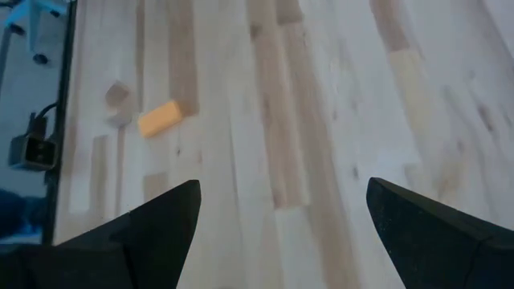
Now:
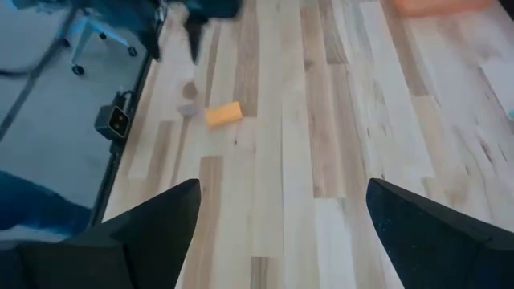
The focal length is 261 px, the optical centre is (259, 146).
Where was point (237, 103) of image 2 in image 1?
[173, 101]
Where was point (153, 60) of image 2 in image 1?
[73, 57]
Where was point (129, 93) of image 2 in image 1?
[53, 107]
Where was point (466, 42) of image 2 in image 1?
out of view
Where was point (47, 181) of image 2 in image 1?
hidden
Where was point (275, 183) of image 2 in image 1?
[229, 196]
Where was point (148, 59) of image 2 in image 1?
[68, 57]
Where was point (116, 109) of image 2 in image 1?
[31, 139]
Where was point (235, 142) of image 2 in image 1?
[178, 152]
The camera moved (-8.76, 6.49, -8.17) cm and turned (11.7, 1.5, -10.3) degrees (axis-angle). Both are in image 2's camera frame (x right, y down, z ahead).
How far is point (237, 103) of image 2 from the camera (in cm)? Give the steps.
In image 1: (173, 101)
Lens distortion: small
With the camera's turn undone = (173, 101) rotated by (-11.7, -1.5, 10.3) degrees = (172, 139)
Disparity in x = 172 - 237 = -65 px
Pixels from centre = 172 - 259 = -87 px
Depth = (focal length * move right - pixels from centre * move ahead) / disparity = (261 * (-8.76) - (-87) * (-8.17)) / (-65) = (-2286.36 - 710.79) / (-65) = -2997.15 / (-65) = 46.1 cm
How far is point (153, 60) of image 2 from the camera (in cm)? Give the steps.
In image 1: (73, 57)
Lens distortion: small
With the camera's turn undone = (73, 57) rotated by (-11.7, -1.5, 10.3) degrees = (87, 82)
Disparity in x = 87 - 153 = -66 px
Pixels from centre = 87 - 259 = -172 px
Depth = (focal length * move right - pixels from centre * move ahead) / disparity = (261 * (-8.76) - (-172) * (-8.17)) / (-66) = (-2286.36 - 1405.24) / (-66) = -3691.6 / (-66) = 55.9 cm
